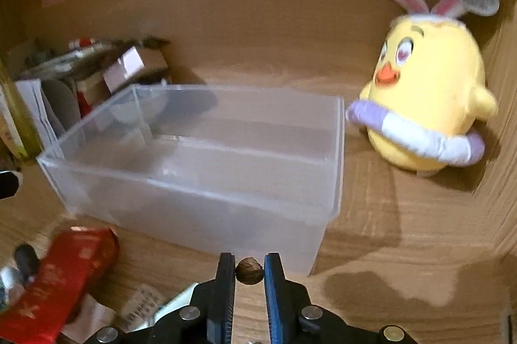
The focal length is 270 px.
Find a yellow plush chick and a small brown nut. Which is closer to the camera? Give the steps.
Yellow plush chick: pixel (428, 78), depth ≈ 17.8 cm
Small brown nut: pixel (249, 271), depth ≈ 11.8 cm
Comparison: 11.8 < 17.8
Answer: small brown nut
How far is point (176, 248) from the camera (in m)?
0.213
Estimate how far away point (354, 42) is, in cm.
29.2
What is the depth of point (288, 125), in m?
0.275
